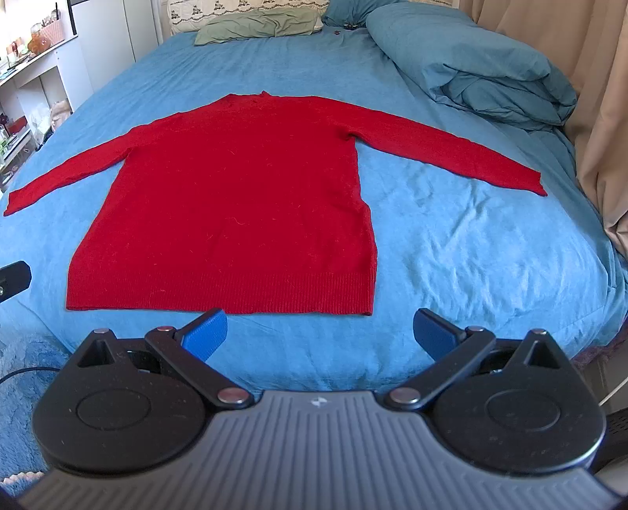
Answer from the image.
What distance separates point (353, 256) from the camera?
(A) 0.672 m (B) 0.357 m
B
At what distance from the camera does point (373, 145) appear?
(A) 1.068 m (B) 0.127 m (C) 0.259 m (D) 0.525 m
D
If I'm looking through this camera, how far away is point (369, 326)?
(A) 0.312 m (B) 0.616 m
A
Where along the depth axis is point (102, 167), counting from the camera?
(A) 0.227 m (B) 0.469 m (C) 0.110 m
B
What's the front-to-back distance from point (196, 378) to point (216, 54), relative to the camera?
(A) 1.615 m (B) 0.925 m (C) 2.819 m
B
